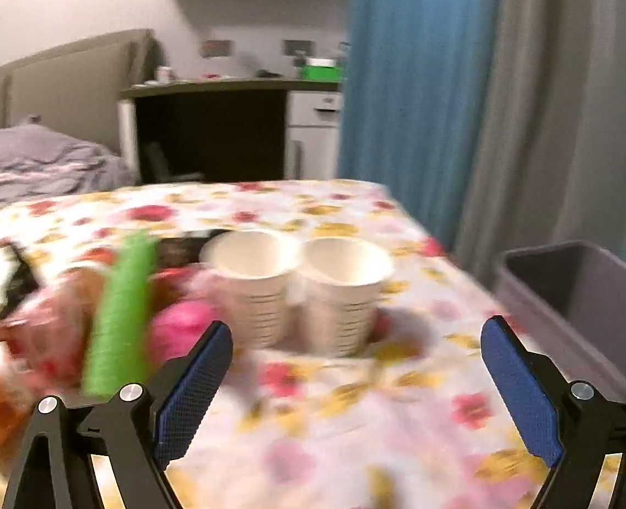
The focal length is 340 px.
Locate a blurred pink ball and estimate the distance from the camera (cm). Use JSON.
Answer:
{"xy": [182, 325], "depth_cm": 20.0}

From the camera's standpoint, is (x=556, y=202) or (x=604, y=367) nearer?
(x=604, y=367)

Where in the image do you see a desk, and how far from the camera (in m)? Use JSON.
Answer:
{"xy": [218, 132], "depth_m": 1.424}

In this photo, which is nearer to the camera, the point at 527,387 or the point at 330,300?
the point at 527,387

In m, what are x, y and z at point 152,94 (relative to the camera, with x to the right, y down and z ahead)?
(-0.658, -0.612, 1.112)

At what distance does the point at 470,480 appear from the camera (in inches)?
6.11

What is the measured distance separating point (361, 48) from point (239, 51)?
0.88 m

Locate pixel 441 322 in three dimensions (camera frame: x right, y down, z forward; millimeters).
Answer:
(116, 63, 287)

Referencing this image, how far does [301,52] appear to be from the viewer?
1.60 meters

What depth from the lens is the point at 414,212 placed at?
0.75 meters

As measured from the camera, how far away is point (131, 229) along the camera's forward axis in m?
0.42

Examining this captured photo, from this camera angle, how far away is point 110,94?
1252mm

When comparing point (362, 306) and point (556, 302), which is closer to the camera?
point (362, 306)

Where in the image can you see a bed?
(14, 170)

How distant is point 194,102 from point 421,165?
115.8cm

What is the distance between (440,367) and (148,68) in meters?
1.81

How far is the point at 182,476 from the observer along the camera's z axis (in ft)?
0.52

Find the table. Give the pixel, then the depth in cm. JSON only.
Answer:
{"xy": [361, 435], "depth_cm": 19.3}

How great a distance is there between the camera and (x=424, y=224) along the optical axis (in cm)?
68.2

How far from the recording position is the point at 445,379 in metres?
0.23

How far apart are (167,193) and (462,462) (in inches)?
21.83

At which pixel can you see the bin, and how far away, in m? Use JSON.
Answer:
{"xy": [593, 314], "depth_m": 0.350}
